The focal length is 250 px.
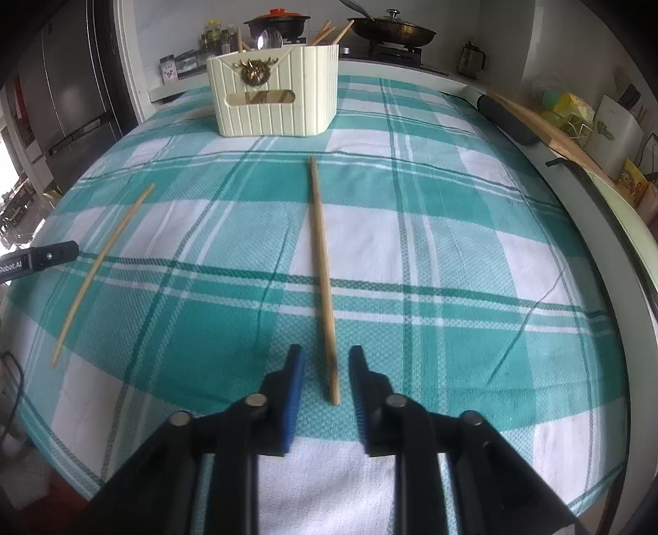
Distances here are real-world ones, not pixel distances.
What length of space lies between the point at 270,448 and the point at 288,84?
1.071 feet

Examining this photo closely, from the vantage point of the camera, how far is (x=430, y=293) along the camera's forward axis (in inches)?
6.35

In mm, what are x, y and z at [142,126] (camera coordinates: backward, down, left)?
(-413, -398, 459)

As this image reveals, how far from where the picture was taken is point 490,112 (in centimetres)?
37.3

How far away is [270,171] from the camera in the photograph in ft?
0.78

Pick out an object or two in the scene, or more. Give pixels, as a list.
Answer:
- jars (214, 36)

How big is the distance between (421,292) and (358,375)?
0.09m

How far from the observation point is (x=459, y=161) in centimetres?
26.7

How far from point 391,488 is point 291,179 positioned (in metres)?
0.26

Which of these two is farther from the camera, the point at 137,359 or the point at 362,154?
the point at 362,154

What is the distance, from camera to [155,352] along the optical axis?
0.13 meters

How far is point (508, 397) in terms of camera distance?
0.386ft

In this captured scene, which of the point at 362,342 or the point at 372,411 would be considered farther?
the point at 362,342

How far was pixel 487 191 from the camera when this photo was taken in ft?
0.77

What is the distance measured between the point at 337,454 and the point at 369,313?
8.5 cm

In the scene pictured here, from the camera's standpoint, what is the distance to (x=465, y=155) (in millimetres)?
280

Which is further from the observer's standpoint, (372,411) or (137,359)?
(137,359)

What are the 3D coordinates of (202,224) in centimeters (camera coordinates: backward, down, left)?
(-19.6, -5.2, 10.5)
